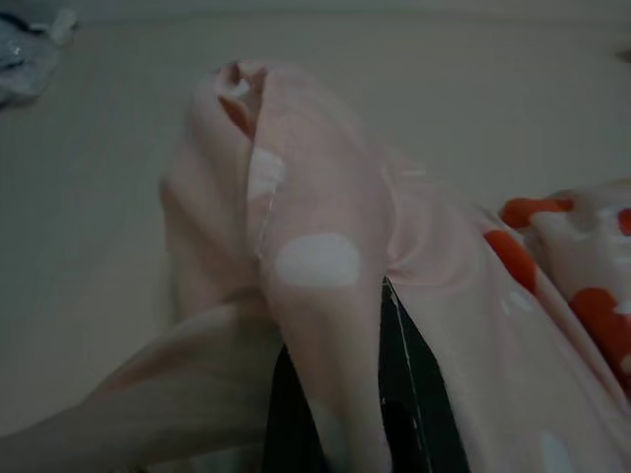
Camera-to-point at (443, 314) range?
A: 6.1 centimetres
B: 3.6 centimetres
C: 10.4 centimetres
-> C
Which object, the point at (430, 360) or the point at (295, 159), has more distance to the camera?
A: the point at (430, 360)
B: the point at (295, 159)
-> B
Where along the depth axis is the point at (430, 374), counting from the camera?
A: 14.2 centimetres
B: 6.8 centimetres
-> B
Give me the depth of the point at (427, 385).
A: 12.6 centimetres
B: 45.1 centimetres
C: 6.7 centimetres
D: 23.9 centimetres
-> C
